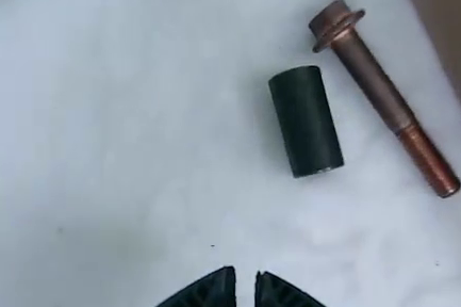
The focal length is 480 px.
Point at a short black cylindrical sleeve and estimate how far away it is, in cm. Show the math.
Location: (306, 122)
Opposite edges: (292, 68), (318, 171)
Apparent span = √((318 - 292)² + (171 - 68)²) = 106 px
Real span ≈ 3.5 cm
Distance = focal length × real span / apparent span = 480 × 3.5 / 106 = 15.8 cm
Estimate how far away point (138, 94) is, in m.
0.170
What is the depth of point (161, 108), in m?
0.171
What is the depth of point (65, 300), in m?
0.172
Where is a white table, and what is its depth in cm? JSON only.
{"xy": [73, 168], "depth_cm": 17.0}
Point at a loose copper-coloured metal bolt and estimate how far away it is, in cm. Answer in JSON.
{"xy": [391, 104], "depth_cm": 16.7}
